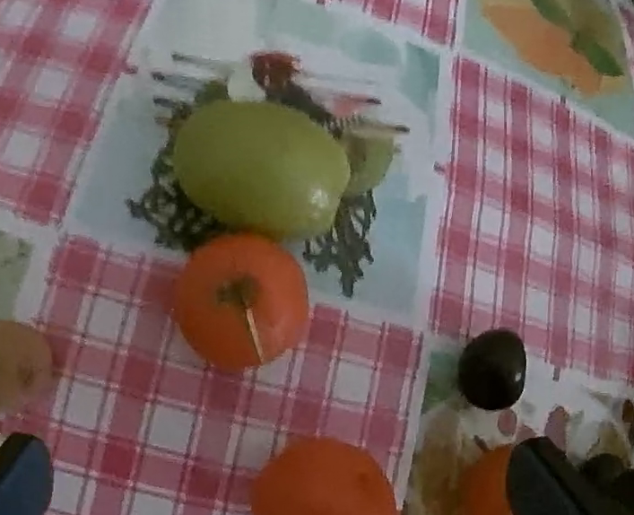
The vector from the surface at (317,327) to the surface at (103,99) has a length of 10 cm.
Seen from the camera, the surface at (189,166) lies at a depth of 15 cm.
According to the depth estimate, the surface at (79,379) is 15 cm from the camera.
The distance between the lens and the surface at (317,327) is 17 cm.
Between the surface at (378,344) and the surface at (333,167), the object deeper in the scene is the surface at (378,344).
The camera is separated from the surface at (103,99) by 17 cm.
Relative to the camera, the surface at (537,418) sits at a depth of 19 cm.
